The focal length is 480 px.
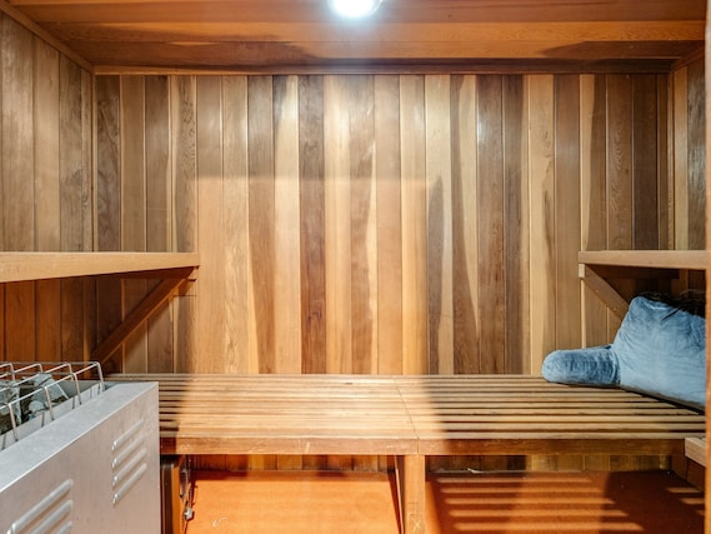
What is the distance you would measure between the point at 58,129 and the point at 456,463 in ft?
6.05

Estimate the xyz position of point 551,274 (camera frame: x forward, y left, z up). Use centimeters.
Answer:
(179, -73, -3)

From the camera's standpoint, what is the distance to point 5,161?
4.41 ft

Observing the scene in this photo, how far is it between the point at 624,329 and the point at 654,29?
3.16 ft

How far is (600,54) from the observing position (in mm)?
1665

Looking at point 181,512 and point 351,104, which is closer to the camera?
point 181,512

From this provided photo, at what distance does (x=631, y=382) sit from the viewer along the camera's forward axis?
1568 millimetres

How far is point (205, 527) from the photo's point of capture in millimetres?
1484

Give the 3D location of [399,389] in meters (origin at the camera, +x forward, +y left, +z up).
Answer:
(1.62, -0.15, -0.41)

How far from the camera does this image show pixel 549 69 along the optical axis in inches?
68.8

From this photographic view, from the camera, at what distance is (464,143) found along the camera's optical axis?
1773 mm

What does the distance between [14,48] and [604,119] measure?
195 cm

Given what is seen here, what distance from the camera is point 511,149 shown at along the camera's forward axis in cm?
178

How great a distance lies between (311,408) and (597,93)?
59.7 inches

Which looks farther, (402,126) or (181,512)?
(402,126)

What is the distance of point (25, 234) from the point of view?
4.69 feet

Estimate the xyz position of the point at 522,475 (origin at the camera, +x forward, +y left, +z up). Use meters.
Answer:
(1.80, -0.62, -0.78)

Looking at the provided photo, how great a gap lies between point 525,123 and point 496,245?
462mm

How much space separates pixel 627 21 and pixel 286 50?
1071 mm

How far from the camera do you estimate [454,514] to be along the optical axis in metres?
1.57

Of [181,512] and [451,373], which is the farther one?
[451,373]
